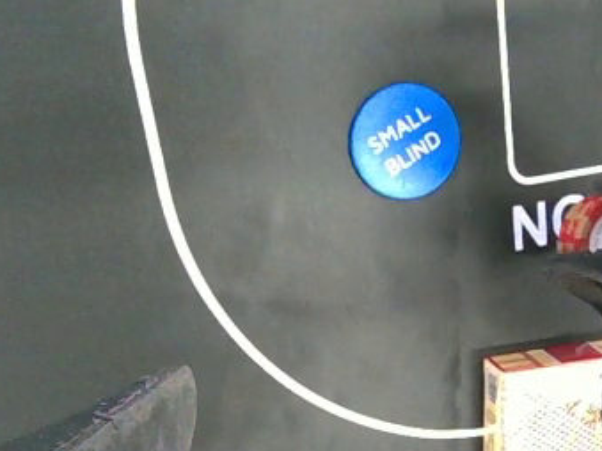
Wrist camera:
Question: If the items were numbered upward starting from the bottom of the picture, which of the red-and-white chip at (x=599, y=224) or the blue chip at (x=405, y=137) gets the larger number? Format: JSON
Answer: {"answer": "the blue chip"}

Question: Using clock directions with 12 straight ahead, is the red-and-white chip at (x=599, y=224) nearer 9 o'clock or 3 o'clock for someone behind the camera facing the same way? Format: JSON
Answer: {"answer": "3 o'clock"}

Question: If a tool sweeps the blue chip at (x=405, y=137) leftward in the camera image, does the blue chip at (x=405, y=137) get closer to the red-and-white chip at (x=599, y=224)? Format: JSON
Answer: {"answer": "no"}

